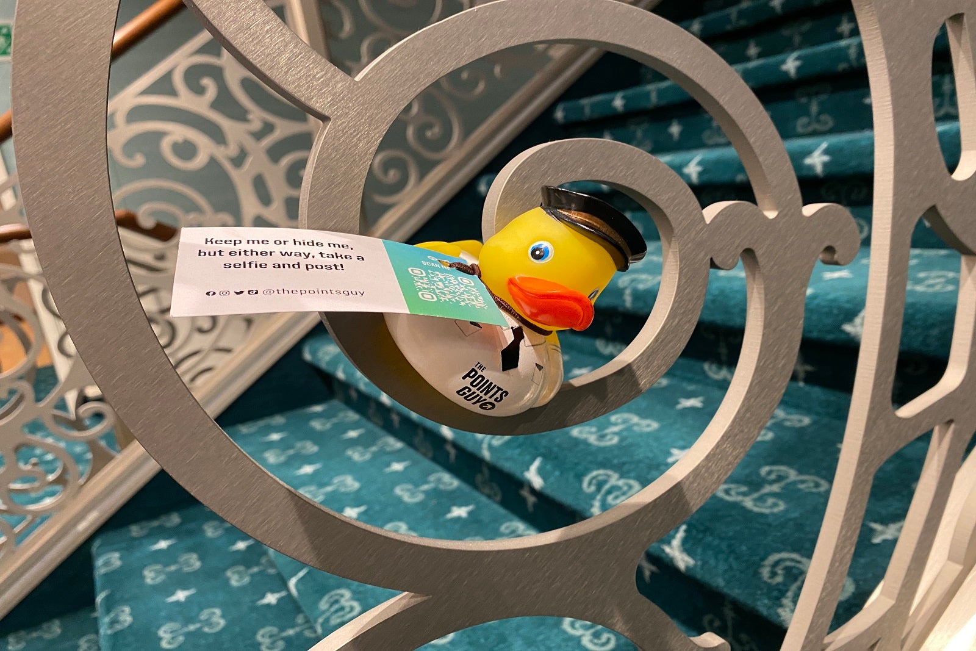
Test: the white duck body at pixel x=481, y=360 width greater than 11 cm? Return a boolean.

false

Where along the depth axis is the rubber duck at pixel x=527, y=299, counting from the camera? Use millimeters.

Looks like 219 mm.

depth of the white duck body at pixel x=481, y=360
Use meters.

The camera is 0.219 m from the white duck body at pixel x=481, y=360.

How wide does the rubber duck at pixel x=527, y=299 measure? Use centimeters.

Maybe 6.9 cm.

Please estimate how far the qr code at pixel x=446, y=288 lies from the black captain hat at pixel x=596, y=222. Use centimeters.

5.0 cm

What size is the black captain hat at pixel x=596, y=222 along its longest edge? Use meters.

0.034 m end to end.

